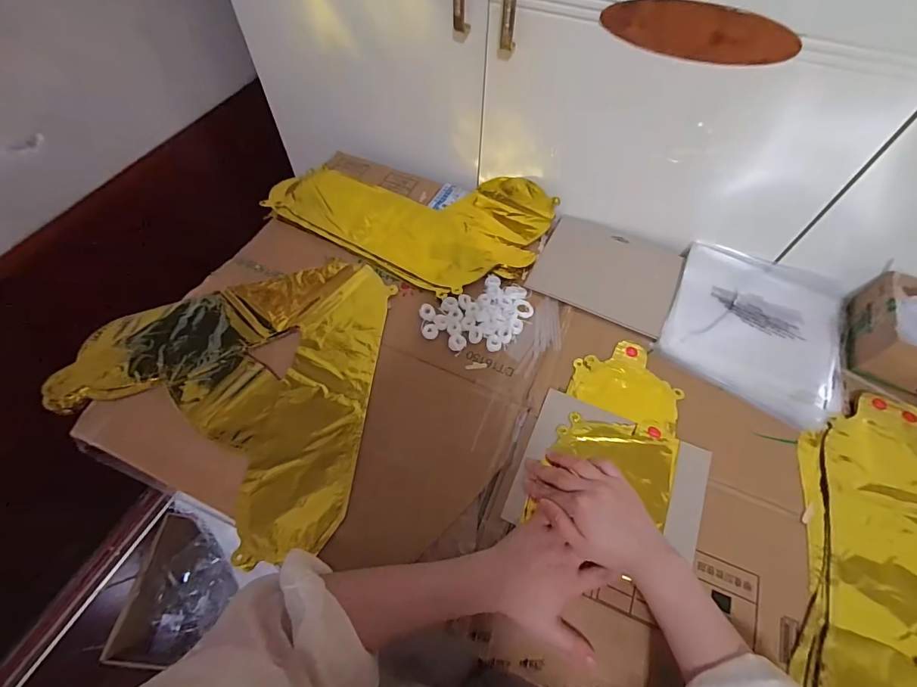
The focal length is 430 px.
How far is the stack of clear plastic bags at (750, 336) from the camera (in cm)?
57.2
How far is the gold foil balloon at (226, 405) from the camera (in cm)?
50.8
